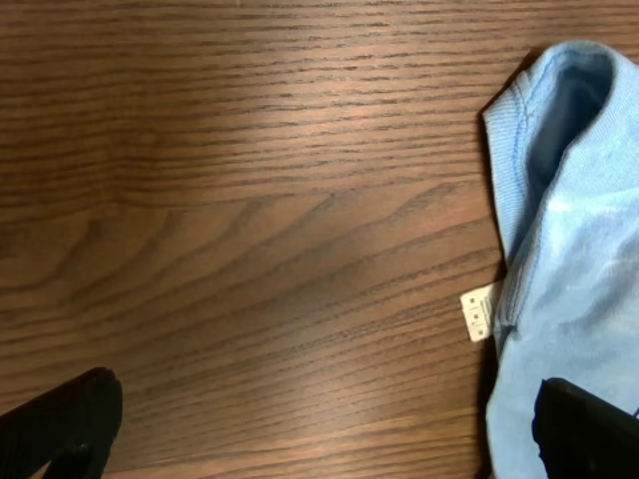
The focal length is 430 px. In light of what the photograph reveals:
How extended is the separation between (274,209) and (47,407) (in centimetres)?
11.6

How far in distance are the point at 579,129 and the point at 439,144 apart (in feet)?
0.181

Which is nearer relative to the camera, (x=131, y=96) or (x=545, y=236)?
(x=131, y=96)

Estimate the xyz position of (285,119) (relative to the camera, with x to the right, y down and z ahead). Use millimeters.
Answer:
(-13, -47, 170)

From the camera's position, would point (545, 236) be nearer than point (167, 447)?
Yes

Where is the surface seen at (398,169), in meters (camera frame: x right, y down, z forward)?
(0.033, -0.029, 0.182)

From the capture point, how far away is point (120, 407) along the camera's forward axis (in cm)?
9.9

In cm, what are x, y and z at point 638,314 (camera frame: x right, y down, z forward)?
(14.6, 3.5, 19.2)

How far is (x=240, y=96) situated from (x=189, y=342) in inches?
4.18

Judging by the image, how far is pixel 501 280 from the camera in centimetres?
20.4

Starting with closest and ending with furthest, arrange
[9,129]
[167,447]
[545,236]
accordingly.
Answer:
[9,129] < [545,236] < [167,447]

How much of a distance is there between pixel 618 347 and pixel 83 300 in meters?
0.240

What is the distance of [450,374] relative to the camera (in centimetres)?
21.5

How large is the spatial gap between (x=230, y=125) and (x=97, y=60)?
0.051m

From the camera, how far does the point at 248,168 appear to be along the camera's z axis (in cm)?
17.3

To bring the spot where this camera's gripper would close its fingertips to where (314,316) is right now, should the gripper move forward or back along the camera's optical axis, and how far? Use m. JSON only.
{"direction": "forward", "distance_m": 0.100}

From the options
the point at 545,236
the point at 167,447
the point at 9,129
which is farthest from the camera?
the point at 167,447

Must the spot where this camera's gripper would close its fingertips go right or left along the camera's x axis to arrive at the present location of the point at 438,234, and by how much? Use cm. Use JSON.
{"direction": "right", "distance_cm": 5.2}

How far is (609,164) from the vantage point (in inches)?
6.69

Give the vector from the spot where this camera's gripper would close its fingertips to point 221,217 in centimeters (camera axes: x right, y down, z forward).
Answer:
(-4.1, -4.3, 8.2)

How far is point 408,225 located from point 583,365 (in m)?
0.109

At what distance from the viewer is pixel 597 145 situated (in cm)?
16.3

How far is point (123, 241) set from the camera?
17.4 centimetres

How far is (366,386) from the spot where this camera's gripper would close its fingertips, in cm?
12.3

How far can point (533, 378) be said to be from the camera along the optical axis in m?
0.202

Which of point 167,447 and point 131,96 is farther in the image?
point 167,447

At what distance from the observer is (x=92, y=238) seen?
0.172 meters
